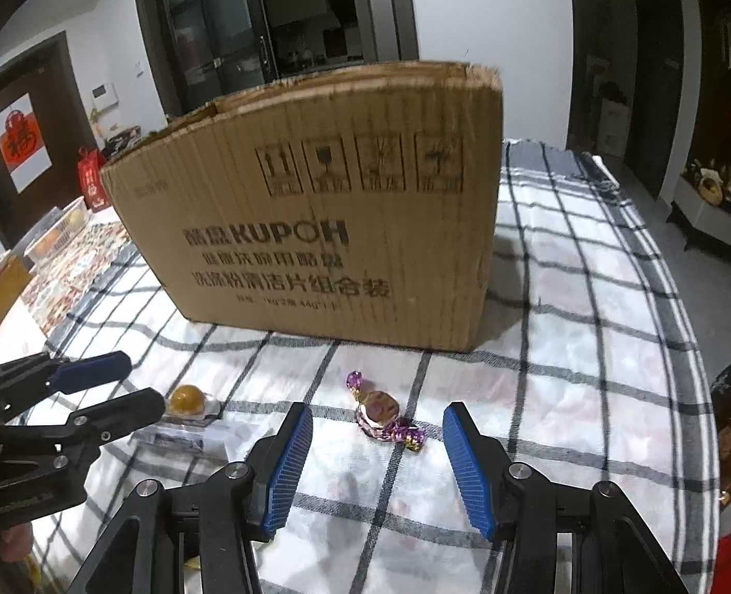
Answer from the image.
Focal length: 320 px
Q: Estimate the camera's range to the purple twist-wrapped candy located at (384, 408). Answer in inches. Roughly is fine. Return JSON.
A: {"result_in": 6}
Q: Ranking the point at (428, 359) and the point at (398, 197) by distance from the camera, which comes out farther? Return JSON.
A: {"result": "point at (428, 359)"}
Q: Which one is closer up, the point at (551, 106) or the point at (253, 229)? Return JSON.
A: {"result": "point at (253, 229)"}
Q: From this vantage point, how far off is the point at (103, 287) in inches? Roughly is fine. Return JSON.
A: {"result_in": 13}
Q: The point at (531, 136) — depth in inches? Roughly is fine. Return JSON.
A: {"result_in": 41}
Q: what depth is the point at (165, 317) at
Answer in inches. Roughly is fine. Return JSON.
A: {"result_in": 10}
